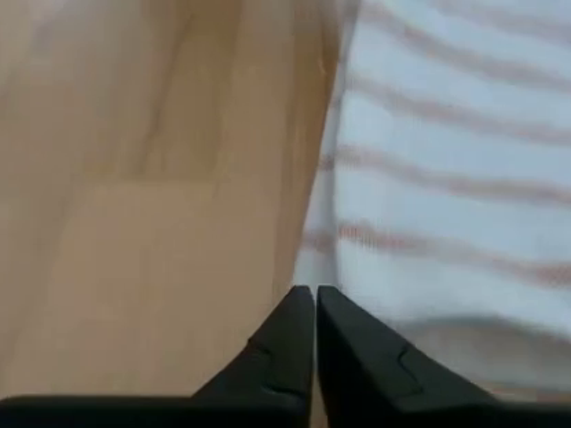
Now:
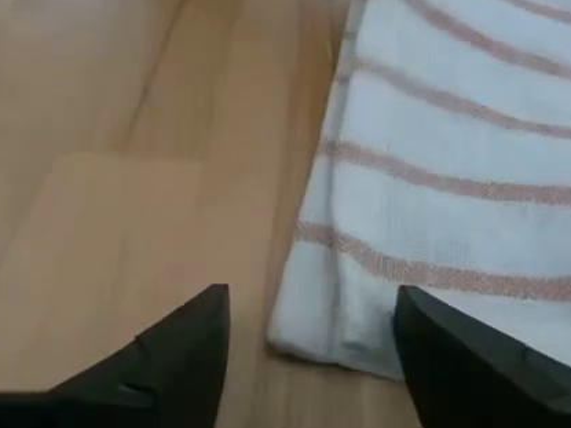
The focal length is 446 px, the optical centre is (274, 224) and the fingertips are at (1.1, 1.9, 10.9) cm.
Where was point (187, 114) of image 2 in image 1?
[197, 139]
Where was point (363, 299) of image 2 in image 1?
[367, 289]
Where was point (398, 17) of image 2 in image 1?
[386, 39]
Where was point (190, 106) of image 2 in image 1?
[199, 131]
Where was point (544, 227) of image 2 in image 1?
[534, 220]
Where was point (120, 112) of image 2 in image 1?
[134, 141]
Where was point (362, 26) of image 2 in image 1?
[353, 49]
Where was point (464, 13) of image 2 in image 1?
[445, 31]
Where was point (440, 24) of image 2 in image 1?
[426, 42]
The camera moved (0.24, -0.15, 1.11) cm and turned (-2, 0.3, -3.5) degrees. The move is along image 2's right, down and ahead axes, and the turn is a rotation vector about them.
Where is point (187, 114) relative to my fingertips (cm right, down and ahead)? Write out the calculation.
Same point in image 1: (197, 139)
Lens distortion: small
Without the rotation = (197, 139) rotated by (2, -0.3, 3.5) degrees = (200, 118)
Disparity in x = 200 − 187 = 13 px
Pixels from centre = 200 − 274 = -74 px
Depth = (focal length × move right − pixels from centre × move ahead) ÷ disparity = (446 × 0.24 − (-74) × 1.11) ÷ 13 = (107.04 − (-82.14)) ÷ 13 = 189.18 ÷ 13 = 14.6 cm
Right of the camera = (x − centre x) × depth ÷ focal length = (187 − 274) × 14.6 ÷ 446 = -2.8 cm
Down from the camera = (y − centre y) × depth ÷ focal length = (114 − 224) × 14.6 ÷ 446 = -3.6 cm
Offset = (right, down, depth) − fingertips = (-2.8, -3.6, 14.6) − (1.1, 1.9, 10.9) = (-3.9, -5.5, 3.7) cm
Between the fingers? no
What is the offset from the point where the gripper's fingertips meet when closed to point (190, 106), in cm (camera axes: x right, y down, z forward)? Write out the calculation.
Same point in image 1: (199, 131)
Lens distortion: small
Without the rotation = (199, 131) rotated by (2, -0.3, 3.5) degrees = (202, 110)
Disparity in x = 202 − 190 = 12 px
Pixels from centre = 202 − 274 = -72 px
Depth = (focal length × move right − pixels from centre × move ahead) ÷ disparity = (446 × 0.24 − (-72) × 1.11) ÷ 12 = (107.04 − (-79.92)) ÷ 12 = 186.96 ÷ 12 = 15.6 cm
Right of the camera = (x − centre x) × depth ÷ focal length = (190 − 274) × 15.6 ÷ 446 = -2.9 cm
Down from the camera = (y − centre y) × depth ÷ focal length = (106 − 224) × 15.6 ÷ 446 = -4.1 cm
Offset = (right, down, depth) − fingertips = (-2.9, -4.1, 15.6) − (1.1, 1.9, 10.9) = (-4.0, -6.0, 4.7) cm
Between the fingers? no
